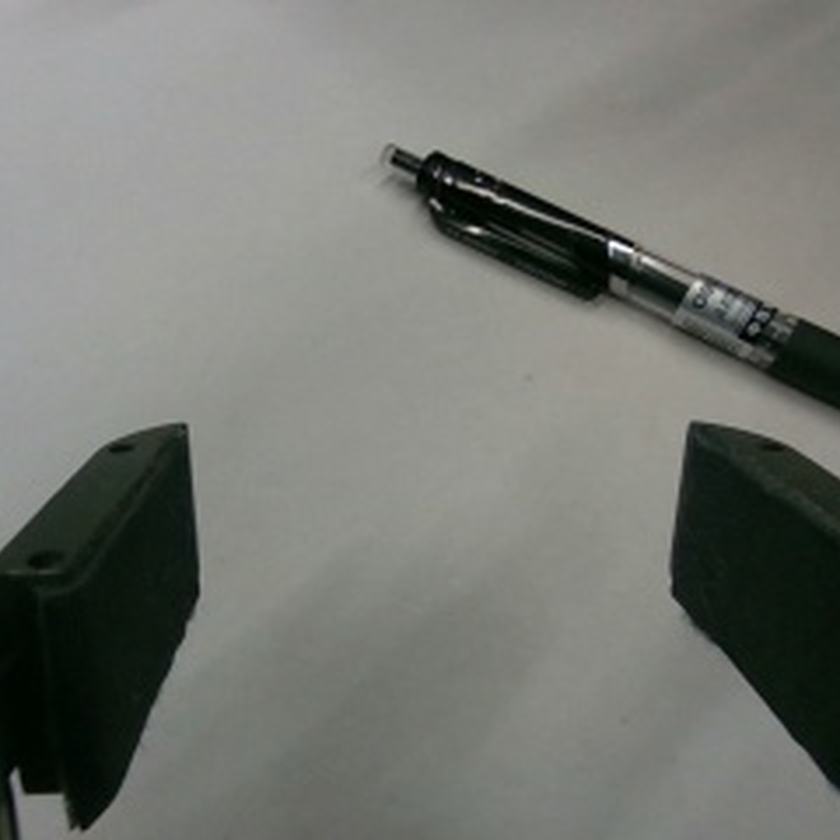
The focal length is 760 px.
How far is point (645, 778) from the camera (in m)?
0.12
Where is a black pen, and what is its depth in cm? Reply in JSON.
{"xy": [488, 215], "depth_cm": 16.8}
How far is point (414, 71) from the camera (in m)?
0.21
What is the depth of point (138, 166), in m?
0.19
